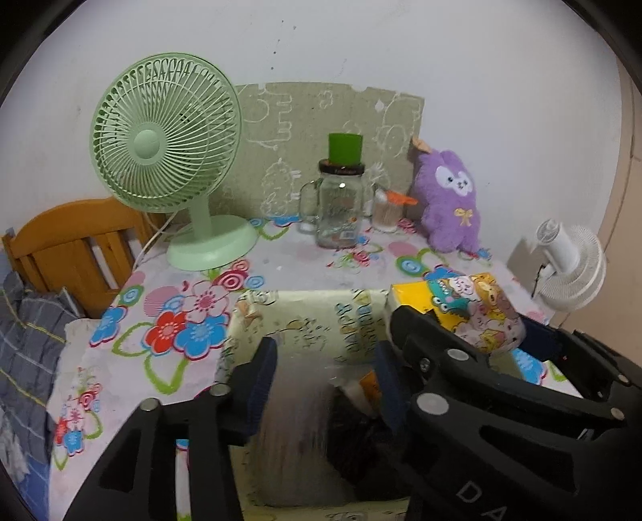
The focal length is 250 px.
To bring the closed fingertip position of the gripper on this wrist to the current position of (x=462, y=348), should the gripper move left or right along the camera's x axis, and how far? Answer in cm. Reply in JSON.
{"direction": "right", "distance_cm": 4.6}

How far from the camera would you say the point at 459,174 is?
408 mm

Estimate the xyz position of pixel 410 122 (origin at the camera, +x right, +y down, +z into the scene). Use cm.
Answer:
(17.7, -32.5, 40.8)

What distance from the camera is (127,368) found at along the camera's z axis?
8.11 inches

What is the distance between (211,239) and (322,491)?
0.388 m

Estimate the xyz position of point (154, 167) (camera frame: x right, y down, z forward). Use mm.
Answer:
(-195, -131, 214)

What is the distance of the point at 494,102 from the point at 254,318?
26.16 inches

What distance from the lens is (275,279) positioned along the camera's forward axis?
1.136ft

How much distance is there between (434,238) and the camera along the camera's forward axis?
42.2 centimetres

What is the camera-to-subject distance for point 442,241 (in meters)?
0.414

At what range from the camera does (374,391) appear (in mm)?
161

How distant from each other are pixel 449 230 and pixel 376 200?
15.0 cm

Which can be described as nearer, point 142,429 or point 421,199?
point 142,429

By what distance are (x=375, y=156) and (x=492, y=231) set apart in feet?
1.386

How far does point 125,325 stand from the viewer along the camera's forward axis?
0.835 feet

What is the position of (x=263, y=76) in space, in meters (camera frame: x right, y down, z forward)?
(-0.110, -0.376, 0.330)

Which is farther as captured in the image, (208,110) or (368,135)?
(368,135)

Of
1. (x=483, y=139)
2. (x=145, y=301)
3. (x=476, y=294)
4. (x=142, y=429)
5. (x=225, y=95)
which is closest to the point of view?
(x=142, y=429)

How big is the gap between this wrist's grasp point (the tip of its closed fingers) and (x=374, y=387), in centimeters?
6.4

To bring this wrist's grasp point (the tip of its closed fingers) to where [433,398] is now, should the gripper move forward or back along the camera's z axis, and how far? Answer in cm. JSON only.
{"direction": "back", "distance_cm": 8.0}

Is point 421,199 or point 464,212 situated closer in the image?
point 464,212

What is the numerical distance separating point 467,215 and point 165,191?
19.22 inches

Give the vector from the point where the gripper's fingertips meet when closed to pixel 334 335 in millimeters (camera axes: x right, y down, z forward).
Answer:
(8, 10, 63)

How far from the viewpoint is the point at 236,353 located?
0.467ft

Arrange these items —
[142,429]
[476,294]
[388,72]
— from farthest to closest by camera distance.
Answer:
[388,72] → [476,294] → [142,429]

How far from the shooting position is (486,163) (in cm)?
46.4

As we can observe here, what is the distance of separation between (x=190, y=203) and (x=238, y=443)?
311mm
